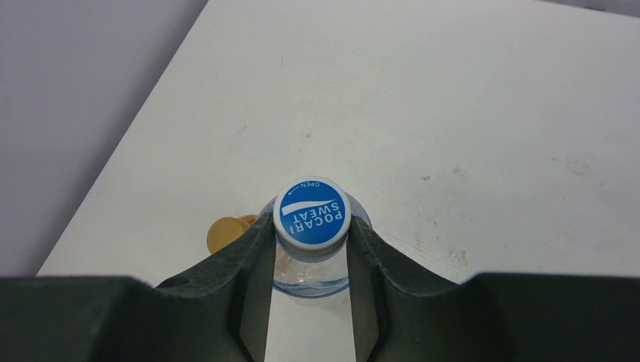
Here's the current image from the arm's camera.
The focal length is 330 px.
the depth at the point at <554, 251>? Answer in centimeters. About 33.6 cm.
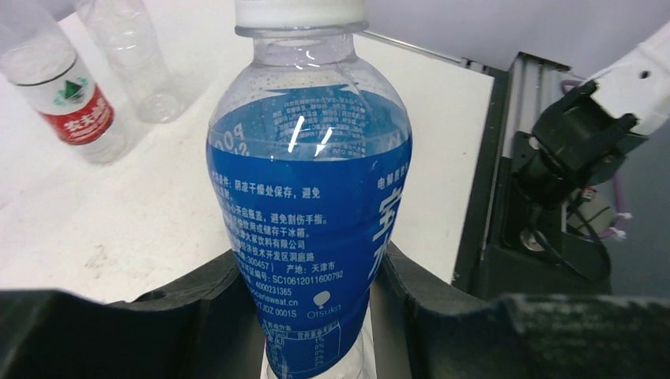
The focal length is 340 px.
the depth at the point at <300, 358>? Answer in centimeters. About 10.2 cm.
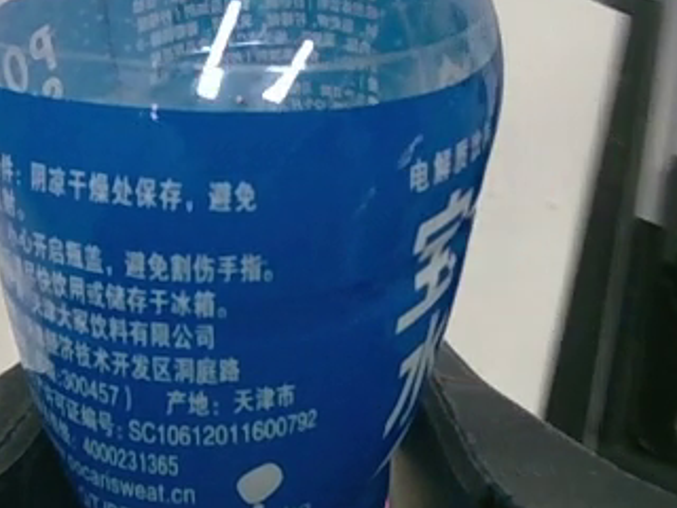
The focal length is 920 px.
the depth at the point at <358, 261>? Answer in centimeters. About 8.0 cm.
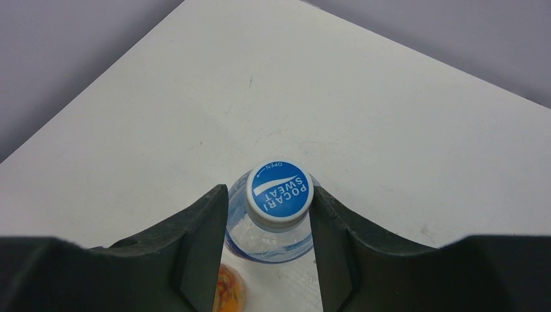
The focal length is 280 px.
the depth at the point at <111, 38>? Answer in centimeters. About 41.7 cm.
